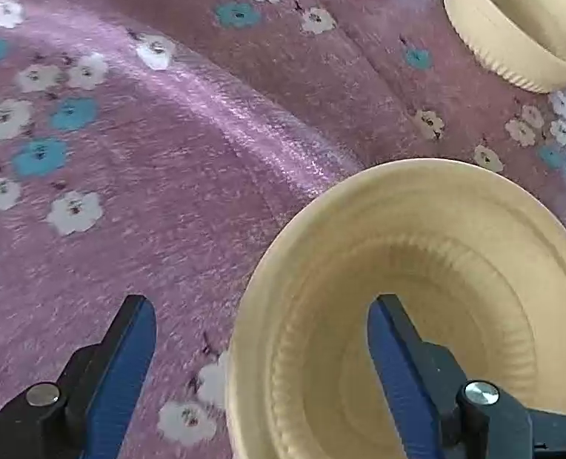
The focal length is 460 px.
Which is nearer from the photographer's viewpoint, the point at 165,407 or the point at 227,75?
the point at 165,407

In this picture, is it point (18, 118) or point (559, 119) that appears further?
point (559, 119)

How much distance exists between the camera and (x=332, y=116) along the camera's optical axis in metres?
0.211

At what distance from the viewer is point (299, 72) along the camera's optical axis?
21.7cm

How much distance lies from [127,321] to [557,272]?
15.6 cm

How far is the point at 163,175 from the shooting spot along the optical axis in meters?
0.180

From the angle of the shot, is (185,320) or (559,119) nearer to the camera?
(185,320)

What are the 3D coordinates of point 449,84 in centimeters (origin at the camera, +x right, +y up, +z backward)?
(9.8, 8.3, -24.3)

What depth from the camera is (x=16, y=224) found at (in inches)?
6.19

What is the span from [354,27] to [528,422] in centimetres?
22.9

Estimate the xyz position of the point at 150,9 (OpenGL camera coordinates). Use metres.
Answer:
(-0.068, 0.113, -0.208)

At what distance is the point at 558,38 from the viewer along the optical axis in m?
0.282

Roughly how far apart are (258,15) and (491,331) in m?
0.195

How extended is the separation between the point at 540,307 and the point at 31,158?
220 mm

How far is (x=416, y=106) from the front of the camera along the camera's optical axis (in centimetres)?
22.9

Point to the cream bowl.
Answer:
(421,323)

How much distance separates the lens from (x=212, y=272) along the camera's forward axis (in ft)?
0.562

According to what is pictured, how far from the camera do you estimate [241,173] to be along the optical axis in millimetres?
189
